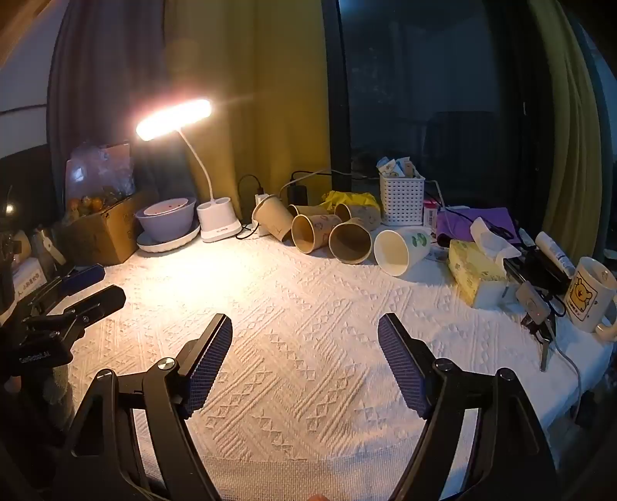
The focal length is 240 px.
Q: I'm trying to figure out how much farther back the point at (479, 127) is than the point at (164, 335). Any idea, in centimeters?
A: approximately 39.6 cm
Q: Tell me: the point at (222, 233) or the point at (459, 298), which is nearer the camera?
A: the point at (459, 298)
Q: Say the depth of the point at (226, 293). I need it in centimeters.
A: approximately 34.4 cm
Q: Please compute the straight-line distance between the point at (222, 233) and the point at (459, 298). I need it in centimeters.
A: approximately 48.5 cm
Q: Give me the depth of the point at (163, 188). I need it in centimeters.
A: approximately 56.3 cm
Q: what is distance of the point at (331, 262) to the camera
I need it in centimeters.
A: approximately 40.6 cm
